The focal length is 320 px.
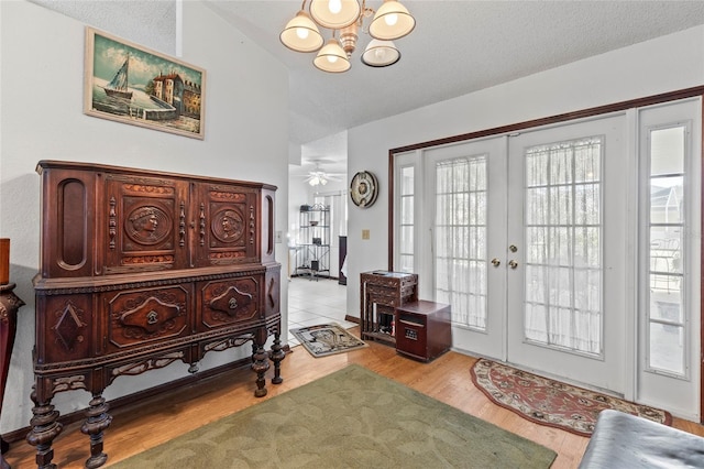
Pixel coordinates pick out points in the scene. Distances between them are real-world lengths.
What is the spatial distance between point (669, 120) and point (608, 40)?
715 mm

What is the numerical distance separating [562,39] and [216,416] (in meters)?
3.62

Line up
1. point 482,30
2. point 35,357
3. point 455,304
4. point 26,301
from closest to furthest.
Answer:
point 35,357 → point 26,301 → point 482,30 → point 455,304

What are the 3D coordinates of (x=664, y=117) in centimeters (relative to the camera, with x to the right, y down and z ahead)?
(221, -83, 223)

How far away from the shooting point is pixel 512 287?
9.70ft

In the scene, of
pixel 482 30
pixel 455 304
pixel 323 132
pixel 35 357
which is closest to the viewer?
pixel 35 357

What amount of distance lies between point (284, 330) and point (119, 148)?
6.85ft

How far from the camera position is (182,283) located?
1974 mm

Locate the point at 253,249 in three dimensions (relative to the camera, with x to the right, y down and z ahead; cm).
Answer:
(-75, 11, 241)

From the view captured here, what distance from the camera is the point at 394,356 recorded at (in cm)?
315

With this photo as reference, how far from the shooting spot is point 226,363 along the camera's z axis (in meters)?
2.74

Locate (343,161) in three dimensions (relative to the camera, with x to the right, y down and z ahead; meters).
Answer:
(-0.17, -1.54, 6.64)

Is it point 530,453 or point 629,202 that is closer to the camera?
point 530,453

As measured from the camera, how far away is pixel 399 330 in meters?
3.19

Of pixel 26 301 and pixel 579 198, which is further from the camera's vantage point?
pixel 579 198

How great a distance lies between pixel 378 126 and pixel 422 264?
1.85 m

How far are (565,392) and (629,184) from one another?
1643mm

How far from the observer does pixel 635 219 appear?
7.59 feet

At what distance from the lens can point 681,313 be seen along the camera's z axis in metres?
2.18

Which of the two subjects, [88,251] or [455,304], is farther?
[455,304]

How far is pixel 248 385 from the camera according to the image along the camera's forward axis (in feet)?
8.32

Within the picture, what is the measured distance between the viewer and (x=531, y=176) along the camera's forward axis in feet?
9.30

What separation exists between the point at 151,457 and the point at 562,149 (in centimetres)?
359
